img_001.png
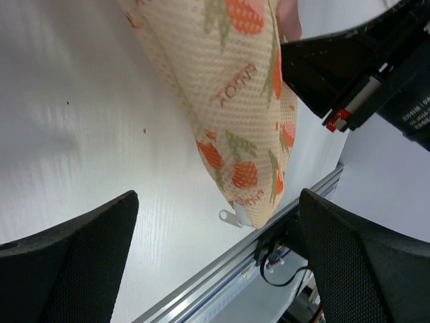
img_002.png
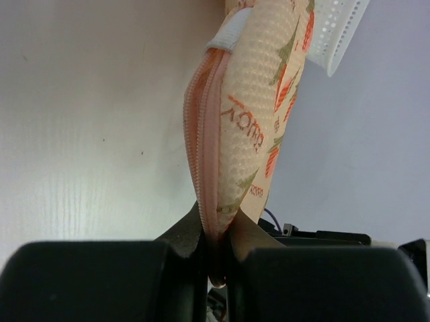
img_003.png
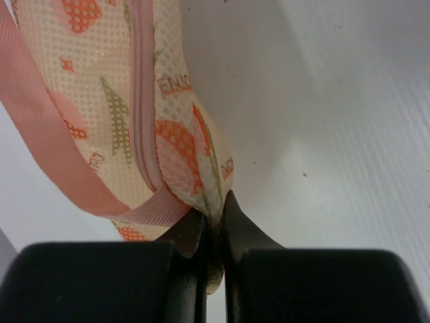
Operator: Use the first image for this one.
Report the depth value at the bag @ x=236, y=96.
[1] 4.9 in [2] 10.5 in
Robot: 1
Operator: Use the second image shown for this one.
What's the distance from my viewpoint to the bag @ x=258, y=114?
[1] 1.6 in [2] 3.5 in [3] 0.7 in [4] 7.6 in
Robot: 2
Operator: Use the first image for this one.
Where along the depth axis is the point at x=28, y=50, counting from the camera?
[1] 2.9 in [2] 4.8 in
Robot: 2
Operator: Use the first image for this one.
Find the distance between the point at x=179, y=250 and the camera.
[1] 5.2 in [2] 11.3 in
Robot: 2
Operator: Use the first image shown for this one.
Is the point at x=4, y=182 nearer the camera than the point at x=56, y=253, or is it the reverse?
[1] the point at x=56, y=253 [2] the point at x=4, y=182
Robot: 1
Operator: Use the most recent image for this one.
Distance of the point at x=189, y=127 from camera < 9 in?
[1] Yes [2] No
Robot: 1
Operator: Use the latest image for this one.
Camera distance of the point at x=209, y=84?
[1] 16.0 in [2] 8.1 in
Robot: 2
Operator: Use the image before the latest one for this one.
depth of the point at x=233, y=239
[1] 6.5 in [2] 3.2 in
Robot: 2
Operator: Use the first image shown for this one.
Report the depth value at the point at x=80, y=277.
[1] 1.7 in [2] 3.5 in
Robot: 2
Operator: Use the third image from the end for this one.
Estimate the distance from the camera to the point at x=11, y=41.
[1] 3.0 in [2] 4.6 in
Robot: 2
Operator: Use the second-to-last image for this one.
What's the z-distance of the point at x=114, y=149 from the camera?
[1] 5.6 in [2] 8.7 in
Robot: 2
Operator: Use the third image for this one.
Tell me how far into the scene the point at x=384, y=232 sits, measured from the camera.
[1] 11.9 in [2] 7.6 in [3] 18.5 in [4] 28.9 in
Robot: 2
